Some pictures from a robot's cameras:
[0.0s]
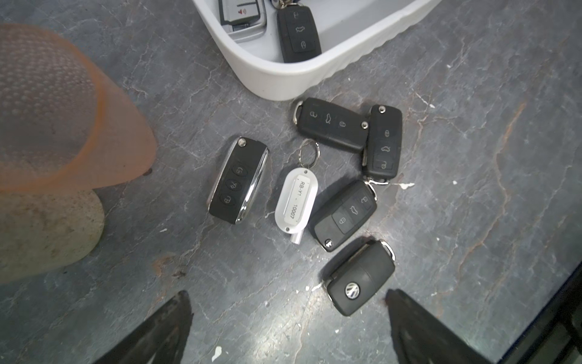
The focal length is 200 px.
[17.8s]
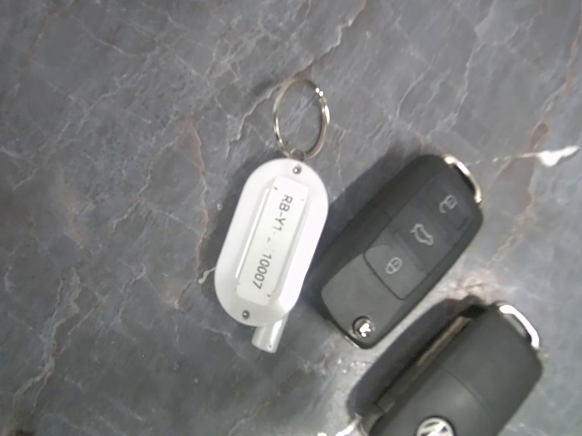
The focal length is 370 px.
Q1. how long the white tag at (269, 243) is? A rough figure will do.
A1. approximately 5 centimeters

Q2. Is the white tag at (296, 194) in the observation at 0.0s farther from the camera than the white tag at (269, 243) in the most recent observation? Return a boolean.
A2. true

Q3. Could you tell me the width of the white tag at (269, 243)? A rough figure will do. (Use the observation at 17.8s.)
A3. approximately 3 centimeters

